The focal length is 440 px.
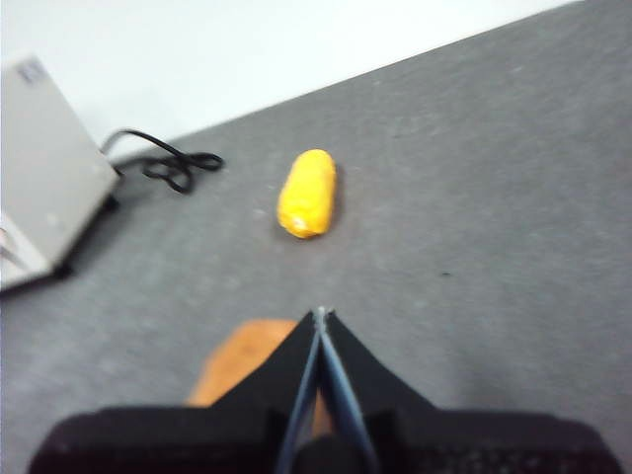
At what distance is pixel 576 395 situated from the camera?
21.4 cm

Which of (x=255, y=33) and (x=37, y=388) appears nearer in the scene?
(x=37, y=388)

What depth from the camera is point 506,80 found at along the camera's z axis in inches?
20.77

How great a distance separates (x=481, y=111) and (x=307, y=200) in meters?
0.236

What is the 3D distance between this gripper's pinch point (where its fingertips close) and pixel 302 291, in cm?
20.8

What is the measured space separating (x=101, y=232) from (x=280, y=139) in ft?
0.854

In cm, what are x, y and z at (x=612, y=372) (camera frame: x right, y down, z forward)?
(14.0, 6.7, 21.7)

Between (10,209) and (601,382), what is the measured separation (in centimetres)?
48.8

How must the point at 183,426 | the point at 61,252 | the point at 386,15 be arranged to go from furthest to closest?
the point at 386,15
the point at 61,252
the point at 183,426

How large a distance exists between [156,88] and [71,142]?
249 mm

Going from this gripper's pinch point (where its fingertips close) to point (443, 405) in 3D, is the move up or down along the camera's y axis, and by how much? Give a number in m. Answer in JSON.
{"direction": "down", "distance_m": 0.062}

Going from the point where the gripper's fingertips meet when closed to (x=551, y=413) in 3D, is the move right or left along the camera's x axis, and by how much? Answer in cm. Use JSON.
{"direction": "right", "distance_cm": 10.8}

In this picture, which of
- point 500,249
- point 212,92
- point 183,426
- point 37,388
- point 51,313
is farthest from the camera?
point 212,92

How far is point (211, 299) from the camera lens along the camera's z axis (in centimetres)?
37.1

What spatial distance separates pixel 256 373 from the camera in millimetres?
91

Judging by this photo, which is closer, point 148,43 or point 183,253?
point 183,253

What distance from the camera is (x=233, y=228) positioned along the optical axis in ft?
1.503

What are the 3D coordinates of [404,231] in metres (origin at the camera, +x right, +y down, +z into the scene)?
(0.065, -0.003, 0.359)

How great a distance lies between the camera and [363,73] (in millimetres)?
738

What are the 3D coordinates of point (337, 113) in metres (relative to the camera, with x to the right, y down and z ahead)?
(0.018, -0.173, 0.629)

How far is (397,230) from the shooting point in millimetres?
364

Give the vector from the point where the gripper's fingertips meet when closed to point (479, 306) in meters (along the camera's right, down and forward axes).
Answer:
(0.096, 0.018, 0.141)

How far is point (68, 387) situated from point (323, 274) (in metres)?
0.212

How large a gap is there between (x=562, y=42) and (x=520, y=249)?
398 millimetres

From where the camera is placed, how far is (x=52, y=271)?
0.473 meters

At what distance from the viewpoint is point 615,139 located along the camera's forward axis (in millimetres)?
363

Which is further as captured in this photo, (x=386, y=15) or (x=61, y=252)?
(x=386, y=15)
